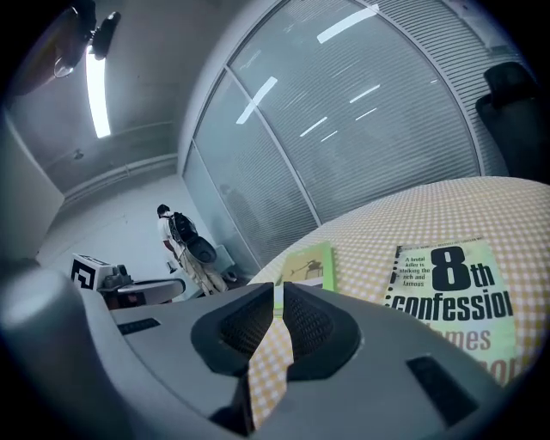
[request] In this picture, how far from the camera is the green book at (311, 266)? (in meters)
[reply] 0.314
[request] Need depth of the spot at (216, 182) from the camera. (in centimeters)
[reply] 154.0
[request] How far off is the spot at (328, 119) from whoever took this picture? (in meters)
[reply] 0.604
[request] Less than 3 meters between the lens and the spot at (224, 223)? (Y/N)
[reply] Y
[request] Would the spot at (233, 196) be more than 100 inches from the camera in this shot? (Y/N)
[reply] N
